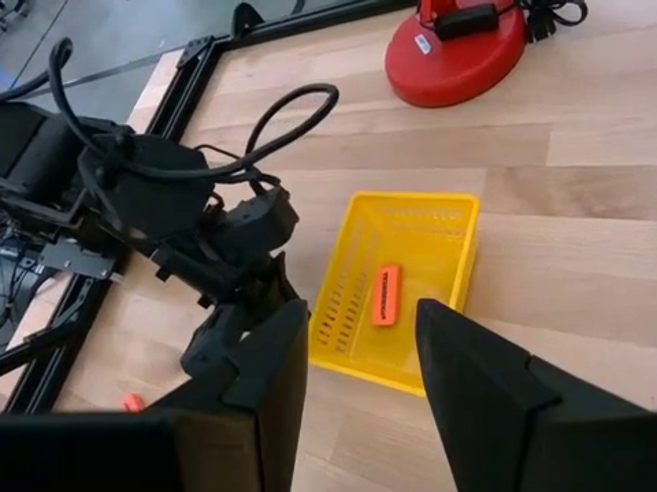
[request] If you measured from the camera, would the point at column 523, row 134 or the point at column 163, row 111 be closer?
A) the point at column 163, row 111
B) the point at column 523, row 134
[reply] B) the point at column 523, row 134
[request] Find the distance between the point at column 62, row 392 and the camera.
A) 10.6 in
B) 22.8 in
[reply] B) 22.8 in
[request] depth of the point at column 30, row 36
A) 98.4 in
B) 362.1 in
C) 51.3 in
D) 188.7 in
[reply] D) 188.7 in
